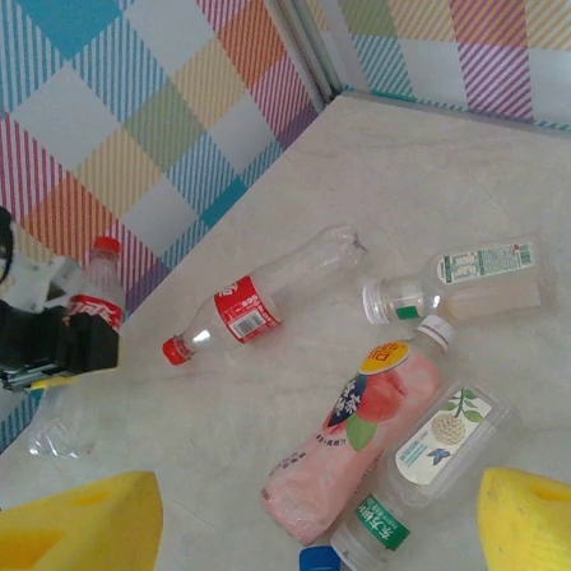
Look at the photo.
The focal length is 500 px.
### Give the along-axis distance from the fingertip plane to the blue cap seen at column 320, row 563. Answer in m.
About 0.173 meters, forward only.

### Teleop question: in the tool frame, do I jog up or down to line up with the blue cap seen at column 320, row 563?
To aim directly at the blue cap seen at column 320, row 563, the end effector must shift, in its own frame, down.

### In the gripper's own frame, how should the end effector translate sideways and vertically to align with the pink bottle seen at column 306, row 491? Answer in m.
The gripper should go 0.005 meters to the left and 0.212 meters down.

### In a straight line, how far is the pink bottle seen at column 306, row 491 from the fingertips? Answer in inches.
I'd put it at 11.5 inches.

